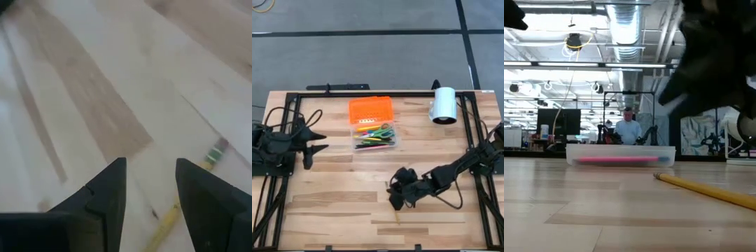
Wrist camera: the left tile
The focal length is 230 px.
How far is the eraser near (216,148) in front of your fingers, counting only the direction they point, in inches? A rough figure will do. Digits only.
2
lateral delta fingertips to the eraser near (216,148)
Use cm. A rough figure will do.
5 right
